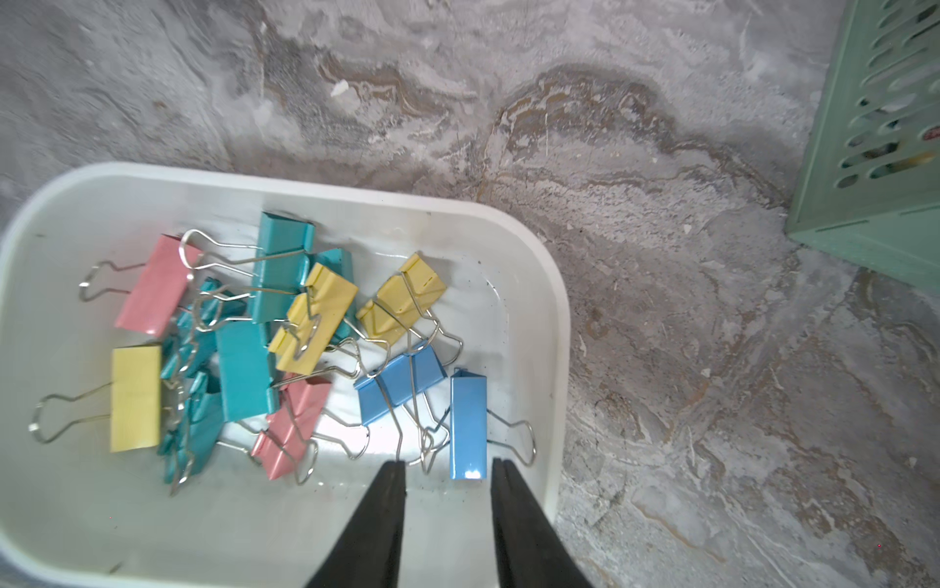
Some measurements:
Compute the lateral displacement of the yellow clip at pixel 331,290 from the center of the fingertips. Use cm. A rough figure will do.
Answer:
left 6 cm
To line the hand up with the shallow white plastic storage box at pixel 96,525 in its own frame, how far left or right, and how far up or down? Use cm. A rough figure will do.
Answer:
left 17 cm and down 7 cm
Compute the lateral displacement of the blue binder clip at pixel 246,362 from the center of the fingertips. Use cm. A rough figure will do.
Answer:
left 11 cm
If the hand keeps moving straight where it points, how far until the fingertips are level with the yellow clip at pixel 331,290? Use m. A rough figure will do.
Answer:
0.09 m
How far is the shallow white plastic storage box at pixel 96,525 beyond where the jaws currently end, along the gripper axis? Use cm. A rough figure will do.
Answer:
3 cm
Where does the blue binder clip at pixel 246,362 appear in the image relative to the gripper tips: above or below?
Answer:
above
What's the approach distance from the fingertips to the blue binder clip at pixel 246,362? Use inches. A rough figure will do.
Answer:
3 in
